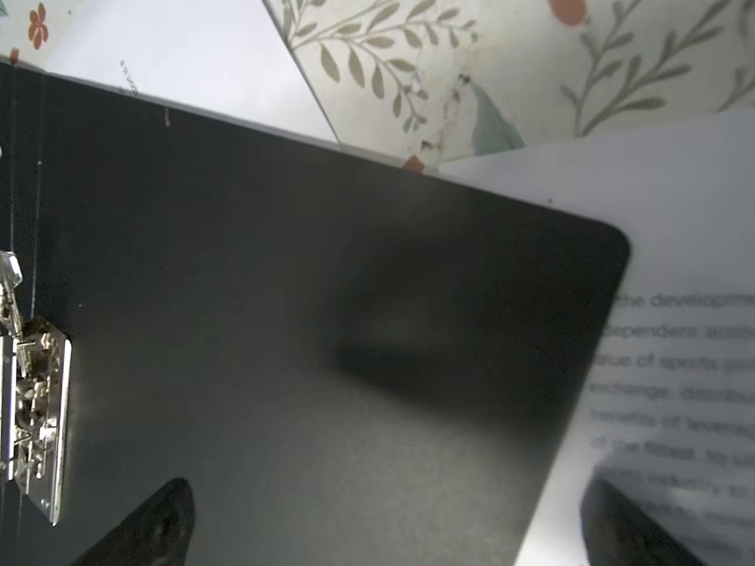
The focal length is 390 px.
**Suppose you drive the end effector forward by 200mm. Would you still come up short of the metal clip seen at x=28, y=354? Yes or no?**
No.

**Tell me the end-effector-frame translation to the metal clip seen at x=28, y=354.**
The gripper should go 171mm left, 27mm down and 92mm forward.

